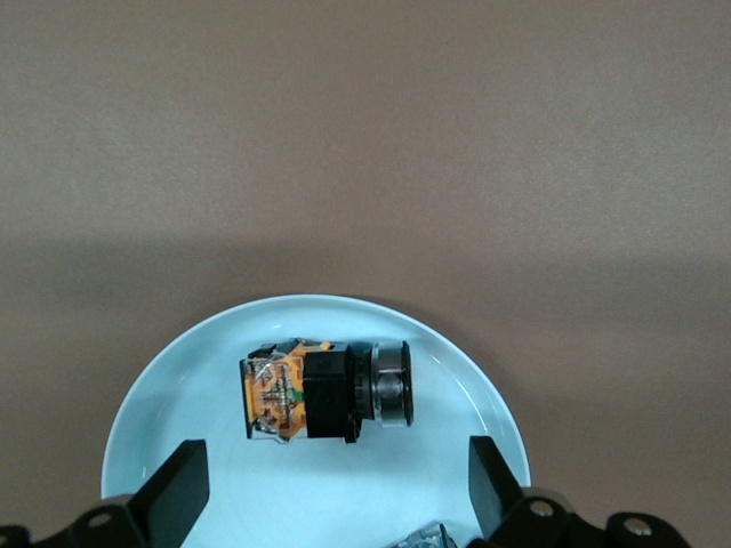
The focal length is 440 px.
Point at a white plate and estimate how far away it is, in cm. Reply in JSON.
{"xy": [305, 493], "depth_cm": 20.7}
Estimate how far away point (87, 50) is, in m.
0.188
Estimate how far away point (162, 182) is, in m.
0.194
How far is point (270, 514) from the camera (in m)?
0.209
